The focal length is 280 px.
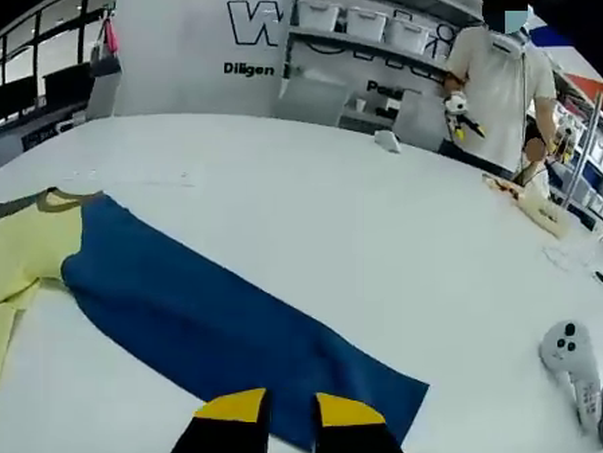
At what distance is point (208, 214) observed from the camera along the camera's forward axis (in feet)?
1.087

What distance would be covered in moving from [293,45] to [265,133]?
1.947m

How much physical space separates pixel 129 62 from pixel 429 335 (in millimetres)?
2977

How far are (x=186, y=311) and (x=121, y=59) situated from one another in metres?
2.891

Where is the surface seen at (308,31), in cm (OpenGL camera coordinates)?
(6.6, 131.4, -157.5)

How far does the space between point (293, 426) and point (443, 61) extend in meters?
2.982

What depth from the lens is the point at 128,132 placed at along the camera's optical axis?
67.1cm

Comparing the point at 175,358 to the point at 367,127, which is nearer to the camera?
the point at 175,358

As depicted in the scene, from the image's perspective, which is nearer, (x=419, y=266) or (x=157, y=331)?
(x=157, y=331)

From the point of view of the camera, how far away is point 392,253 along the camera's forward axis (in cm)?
32.0

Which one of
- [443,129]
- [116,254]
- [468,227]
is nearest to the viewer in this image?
[116,254]

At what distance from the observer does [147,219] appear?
30.5 cm

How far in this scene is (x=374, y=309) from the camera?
0.238m

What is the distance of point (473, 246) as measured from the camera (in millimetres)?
376

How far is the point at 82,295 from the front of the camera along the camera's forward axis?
186 mm

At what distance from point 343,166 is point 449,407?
483 mm

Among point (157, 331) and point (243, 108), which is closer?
point (157, 331)

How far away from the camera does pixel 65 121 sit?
1.603 metres

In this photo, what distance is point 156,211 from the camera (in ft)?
1.059

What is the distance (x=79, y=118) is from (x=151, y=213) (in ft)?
7.544

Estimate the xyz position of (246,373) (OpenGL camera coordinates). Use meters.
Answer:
(-0.036, -0.096, -0.167)

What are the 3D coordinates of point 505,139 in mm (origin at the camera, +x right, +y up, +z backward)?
(807, 375, -877)

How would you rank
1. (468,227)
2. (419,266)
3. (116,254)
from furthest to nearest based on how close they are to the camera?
1. (468,227)
2. (419,266)
3. (116,254)
